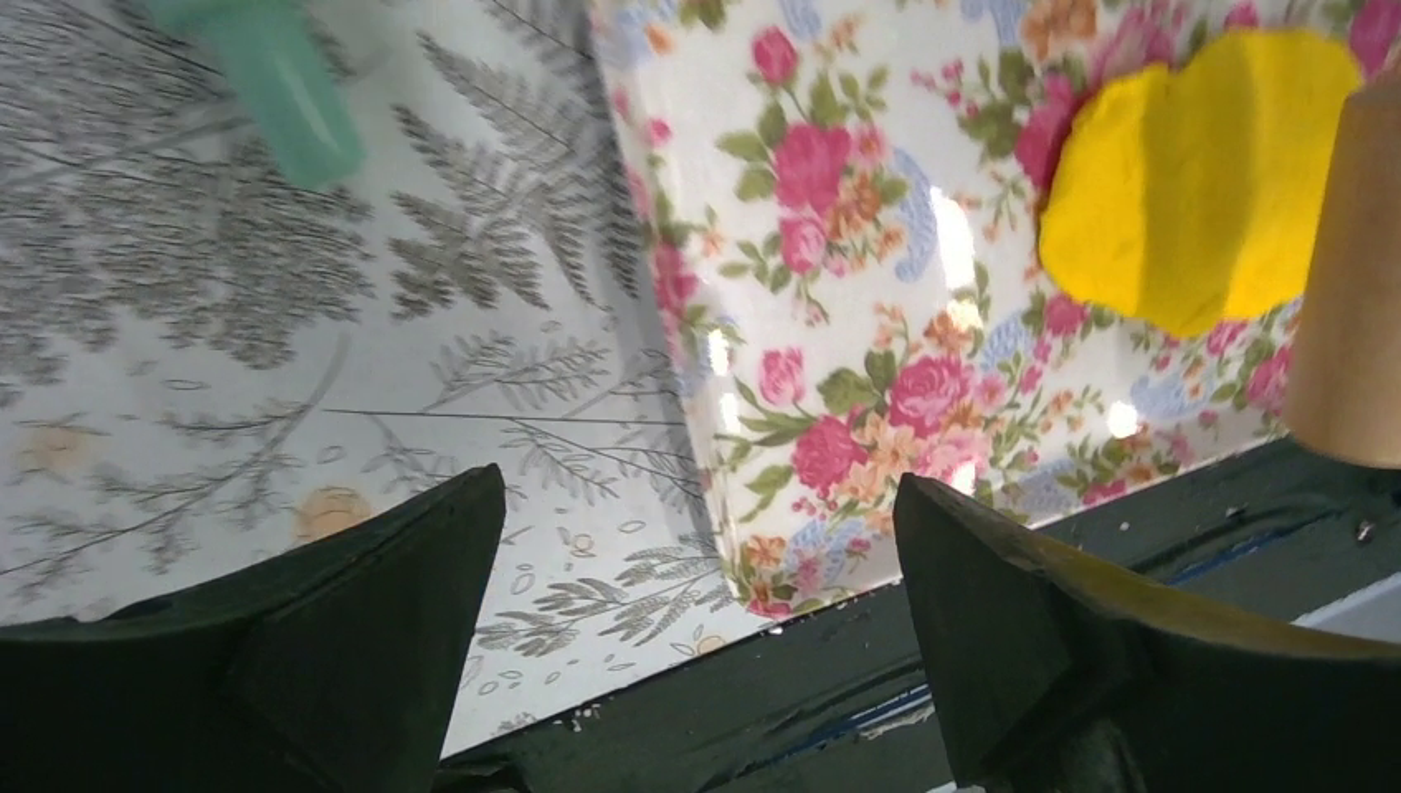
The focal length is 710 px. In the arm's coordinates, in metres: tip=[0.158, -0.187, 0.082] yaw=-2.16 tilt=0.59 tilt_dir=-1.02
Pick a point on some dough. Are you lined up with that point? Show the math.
Dough: at (1190, 184)
Going straight down, the gripper lands at: (631, 389)
Offset right in the image ≈ 0.181 m
Offset up in the image ≈ 0.058 m
Image right, in the arm's axes = (cos(yaw), sin(yaw)) = (cos(-2.16), sin(-2.16)) = (-0.556, -0.831)
Image up, in the arm's axes = (-sin(yaw), cos(yaw)) = (0.831, -0.556)
Move = offset right × image right + offset up × image up = 0.181 × (-0.556, -0.831) + 0.058 × (0.831, -0.556) = (-0.052, -0.183) m
Target = tip + move = (0.158, -0.187) + (-0.052, -0.183) = (0.106, -0.370) m
Length of the move = √((-0.052)² + (-0.183)²) = 0.190 m
Lined up (within 0.02 m)? 0.190 ≥ 0.02, so no
